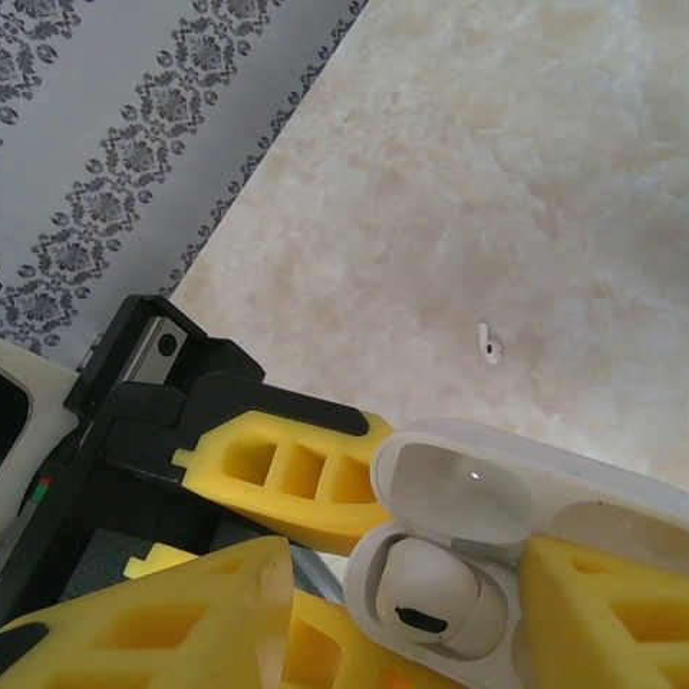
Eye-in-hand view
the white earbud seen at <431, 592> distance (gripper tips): 6 millimetres
